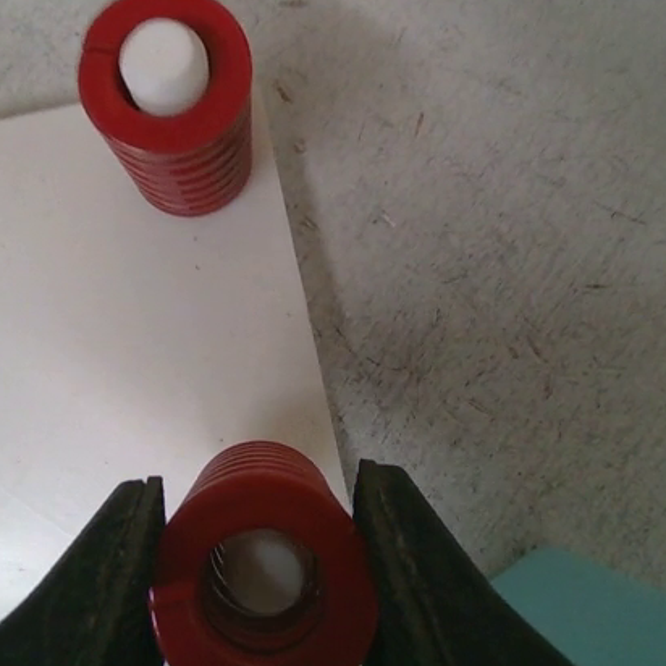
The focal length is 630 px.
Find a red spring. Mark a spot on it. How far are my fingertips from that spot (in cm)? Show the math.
Where the fingertips would meet: at (250, 503), depth ≈ 9.6 cm
Red spring: at (189, 160), depth ≈ 11.9 cm
Ahead = object depth - fingertip depth = 11.9 - 9.6 = 2.3 cm
Right of the fingertips ≈ -1.1 cm
Down from the fingertips ≈ -5.7 cm
Straight-line distance = √(ahead² + right² + down²) = √(2.3² + (-1.1)² + (-5.7)²) = 6.2 cm
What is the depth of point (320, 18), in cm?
17.1
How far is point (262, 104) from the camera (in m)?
0.169
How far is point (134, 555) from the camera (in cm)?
7.3
